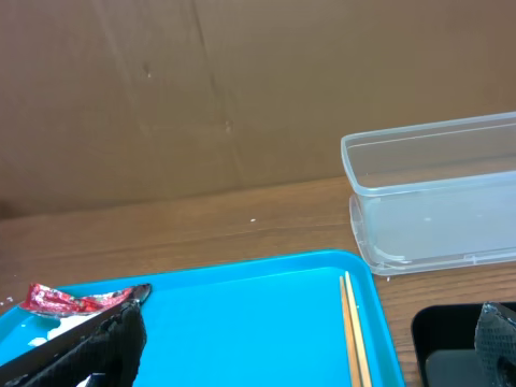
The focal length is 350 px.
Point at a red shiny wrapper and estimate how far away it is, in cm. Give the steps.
Location: (47, 301)
Endpoints: (25, 300), (117, 303)
Apparent size = √((117 - 25)² + (303 - 300)²) = 92 px
True size ≈ 9.5 cm
Depth = focal length · true size / apparent size = 350 · 9.5 / 92 = 36.1 cm
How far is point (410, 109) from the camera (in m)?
0.580
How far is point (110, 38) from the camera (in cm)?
53.0
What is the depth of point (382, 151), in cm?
48.7
